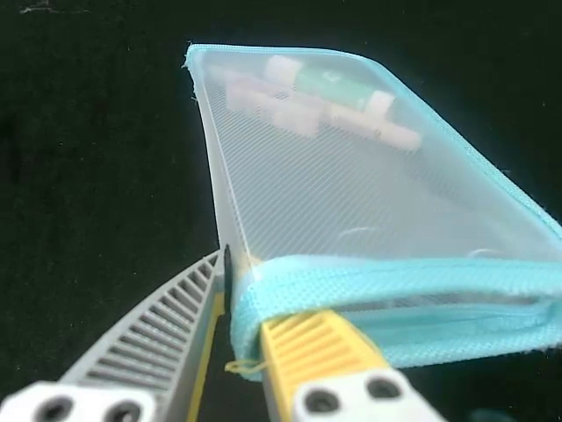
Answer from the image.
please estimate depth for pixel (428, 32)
29.8 cm.

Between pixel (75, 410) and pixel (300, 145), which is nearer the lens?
Pixel (75, 410).

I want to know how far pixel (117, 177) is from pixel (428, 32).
24.4 cm.

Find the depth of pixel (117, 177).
25.1 cm.

